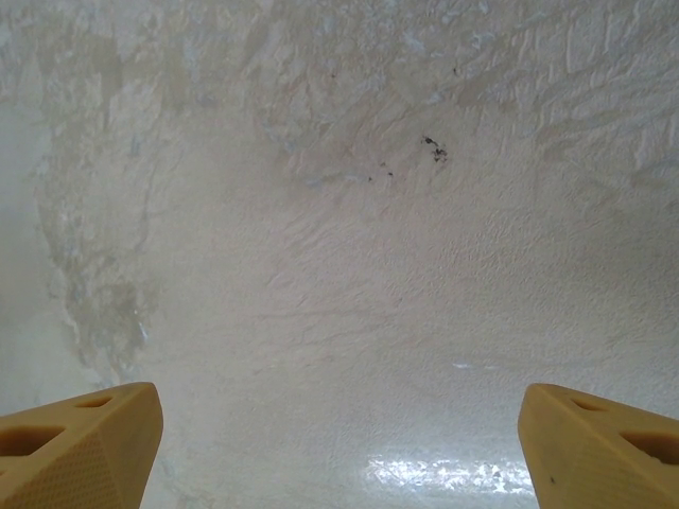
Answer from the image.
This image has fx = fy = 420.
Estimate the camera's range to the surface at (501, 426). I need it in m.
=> 0.135 m
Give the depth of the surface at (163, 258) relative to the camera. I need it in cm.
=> 21.1 cm
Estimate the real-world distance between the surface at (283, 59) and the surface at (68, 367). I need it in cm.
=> 24.7 cm
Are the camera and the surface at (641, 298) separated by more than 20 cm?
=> no
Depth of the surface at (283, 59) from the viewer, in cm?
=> 15.9 cm
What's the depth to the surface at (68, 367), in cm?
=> 27.5 cm
